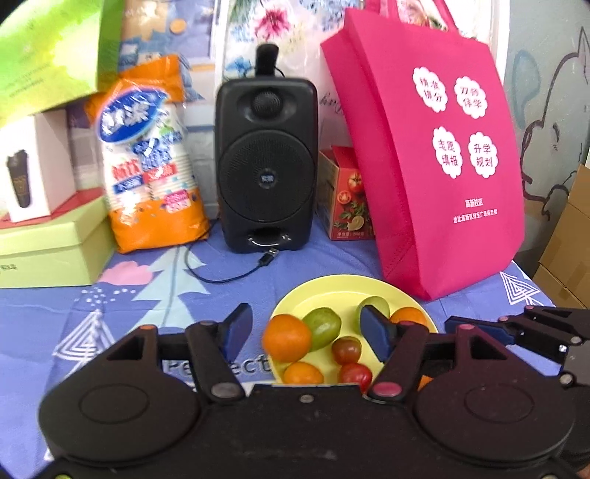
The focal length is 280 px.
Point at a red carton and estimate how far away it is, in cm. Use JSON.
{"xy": [341, 202], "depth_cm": 38.2}
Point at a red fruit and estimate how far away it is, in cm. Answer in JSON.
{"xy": [355, 373], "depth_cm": 21.6}
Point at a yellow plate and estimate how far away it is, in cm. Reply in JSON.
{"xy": [341, 293], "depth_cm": 32.5}
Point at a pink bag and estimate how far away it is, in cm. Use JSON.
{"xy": [424, 105], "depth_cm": 31.2}
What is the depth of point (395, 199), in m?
0.30
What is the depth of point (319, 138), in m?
0.44
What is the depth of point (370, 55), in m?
0.28
